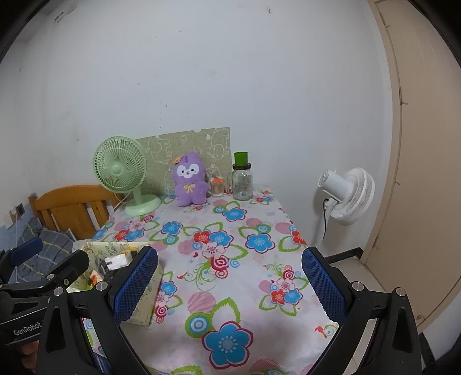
- Looking at the picture, what's the actual width of the purple plush toy?
[A] 12.4 centimetres
[B] 6.7 centimetres
[C] 3.6 centimetres
- A
- please estimate depth for the box
[A] 82.3 centimetres
[B] 52.6 centimetres
[C] 128.7 centimetres
[D] 33.6 centimetres
- D
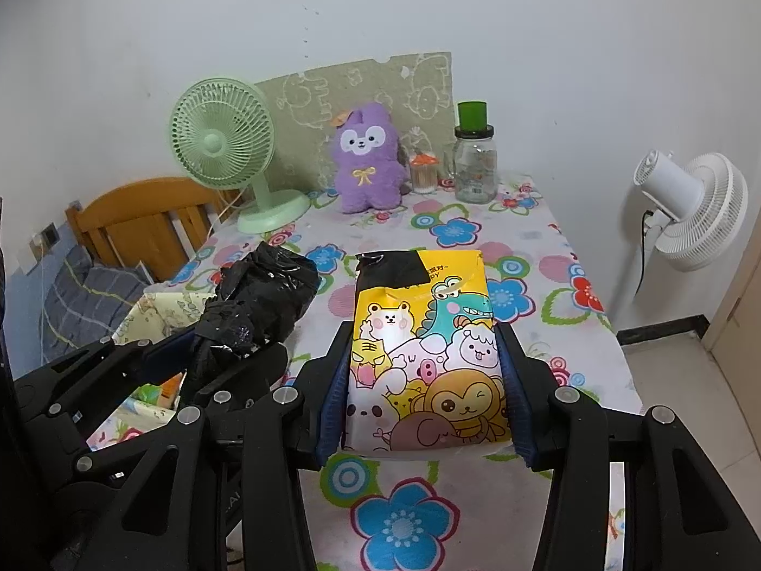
- please estimate depth for the green desk fan
[A] 25.4 centimetres
[B] 46.5 centimetres
- B
